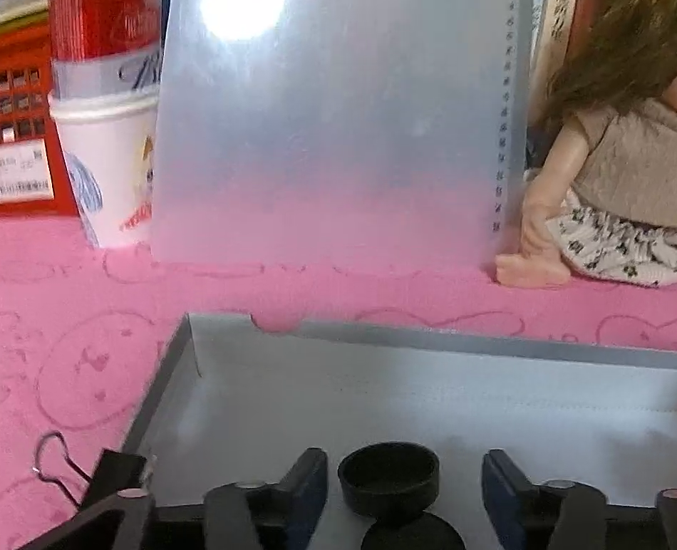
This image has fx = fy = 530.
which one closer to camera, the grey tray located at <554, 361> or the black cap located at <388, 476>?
I'd say the black cap.
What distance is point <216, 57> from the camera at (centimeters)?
I'd estimate 28.8 cm.
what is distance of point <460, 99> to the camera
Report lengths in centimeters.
About 31.0 cm.
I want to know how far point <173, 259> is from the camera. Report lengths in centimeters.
30.3 cm, roughly.
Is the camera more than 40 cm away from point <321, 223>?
no
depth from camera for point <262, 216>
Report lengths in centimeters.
The camera is 30.7 cm from point <262, 216>.
